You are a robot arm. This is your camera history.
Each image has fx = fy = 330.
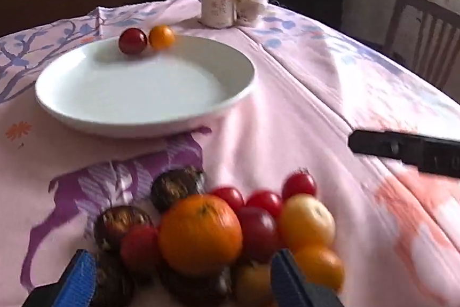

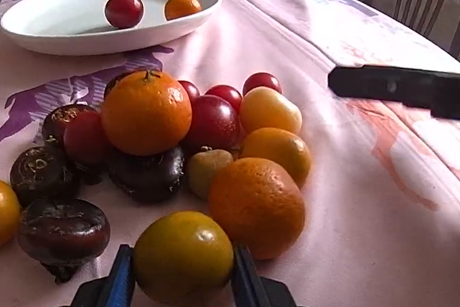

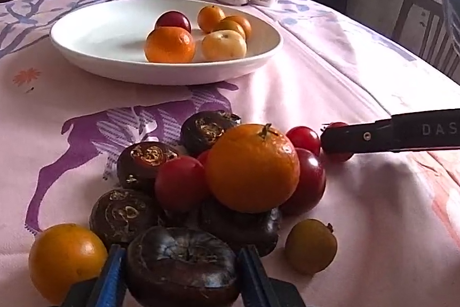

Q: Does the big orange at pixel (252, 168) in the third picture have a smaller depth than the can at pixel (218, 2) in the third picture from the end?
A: yep
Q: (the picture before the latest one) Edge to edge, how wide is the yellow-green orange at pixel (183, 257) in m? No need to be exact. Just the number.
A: 0.04
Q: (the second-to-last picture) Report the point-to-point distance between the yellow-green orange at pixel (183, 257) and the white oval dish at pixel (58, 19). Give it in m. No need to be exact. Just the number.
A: 0.37
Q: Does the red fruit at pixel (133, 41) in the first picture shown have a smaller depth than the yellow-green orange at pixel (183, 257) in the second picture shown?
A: nope
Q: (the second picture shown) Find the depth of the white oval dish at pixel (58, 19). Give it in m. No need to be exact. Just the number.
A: 0.36
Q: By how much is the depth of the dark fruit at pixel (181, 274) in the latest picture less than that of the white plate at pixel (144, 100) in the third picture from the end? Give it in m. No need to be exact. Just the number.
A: 0.27
